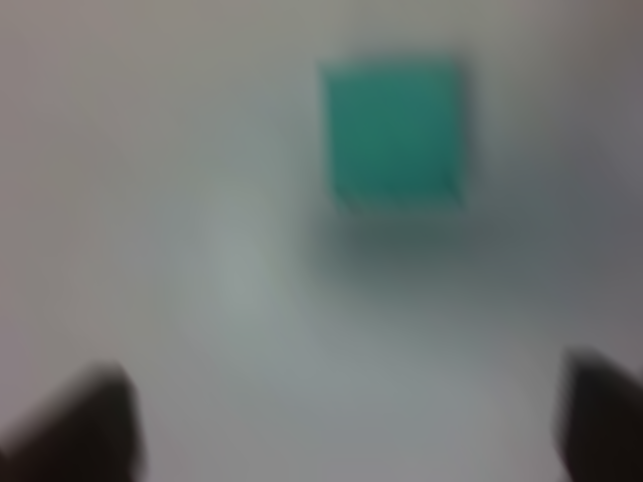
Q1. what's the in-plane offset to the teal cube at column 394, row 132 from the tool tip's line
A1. 0.02 m right and 0.04 m up

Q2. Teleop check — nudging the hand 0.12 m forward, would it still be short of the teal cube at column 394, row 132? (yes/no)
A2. no

